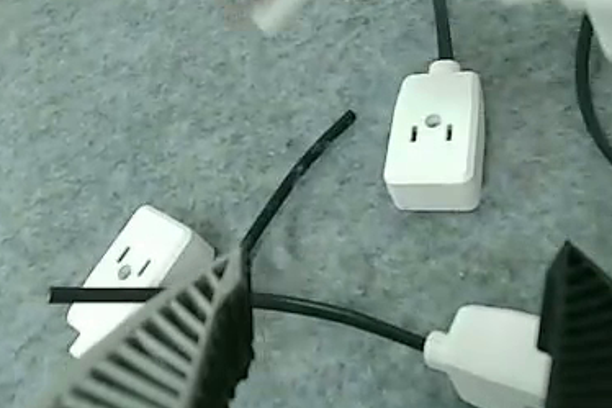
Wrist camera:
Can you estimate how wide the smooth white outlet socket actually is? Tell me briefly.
The smooth white outlet socket: about 3.1 centimetres.
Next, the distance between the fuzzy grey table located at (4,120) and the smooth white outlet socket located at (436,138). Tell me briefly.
Around 23.6 centimetres, point to point.
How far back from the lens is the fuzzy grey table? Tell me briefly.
Roughly 37.3 centimetres.
